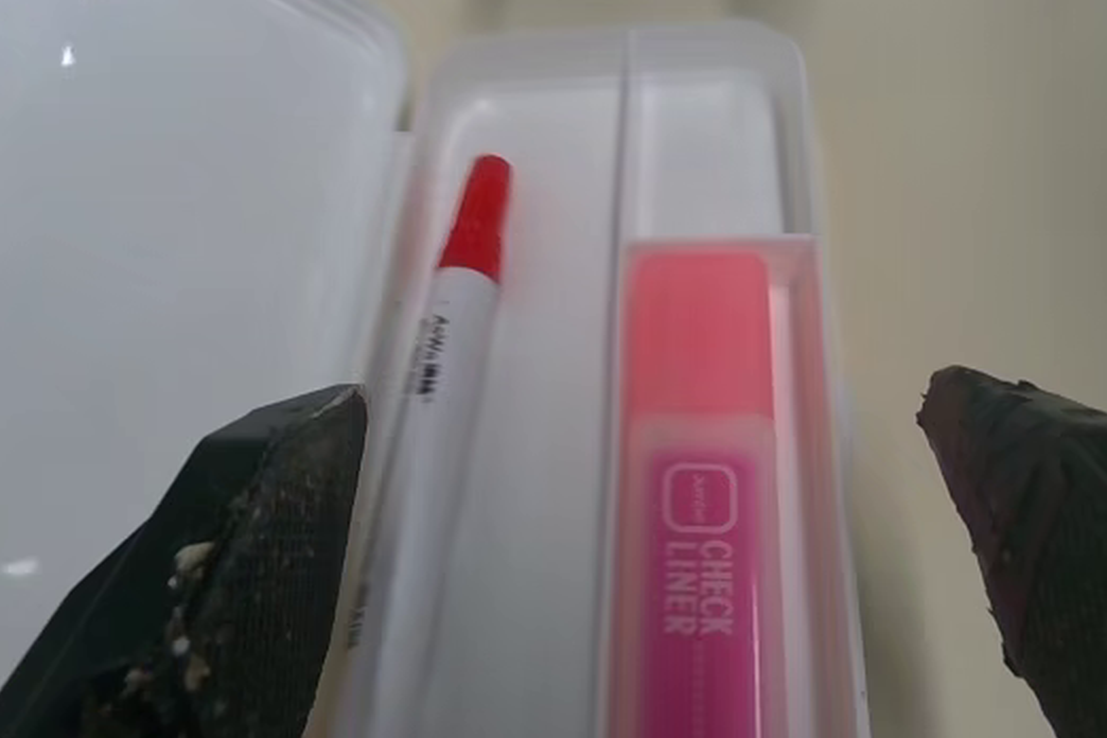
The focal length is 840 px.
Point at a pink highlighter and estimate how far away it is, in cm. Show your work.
Location: (696, 679)
Endpoints: (618, 546), (777, 546)
Size in pixels = 777 - 618 = 159 px
Physical size: about 2.5 cm
Depth = focal length * physical size / size in pixels = 840 * 2.5 / 159 = 13.2 cm
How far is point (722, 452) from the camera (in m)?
0.139
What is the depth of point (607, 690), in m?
0.126
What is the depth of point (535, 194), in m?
0.186
